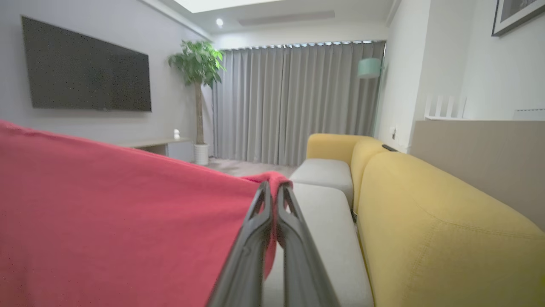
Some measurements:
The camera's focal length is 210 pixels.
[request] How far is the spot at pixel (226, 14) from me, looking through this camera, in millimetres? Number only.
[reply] 3136
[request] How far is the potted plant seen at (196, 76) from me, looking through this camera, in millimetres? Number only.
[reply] 3311
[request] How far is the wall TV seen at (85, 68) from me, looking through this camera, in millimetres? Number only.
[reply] 1952
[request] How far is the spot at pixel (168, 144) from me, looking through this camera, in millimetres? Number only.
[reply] 2750
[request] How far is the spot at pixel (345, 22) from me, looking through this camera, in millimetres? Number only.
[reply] 3154
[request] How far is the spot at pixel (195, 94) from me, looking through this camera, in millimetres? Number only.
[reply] 3544
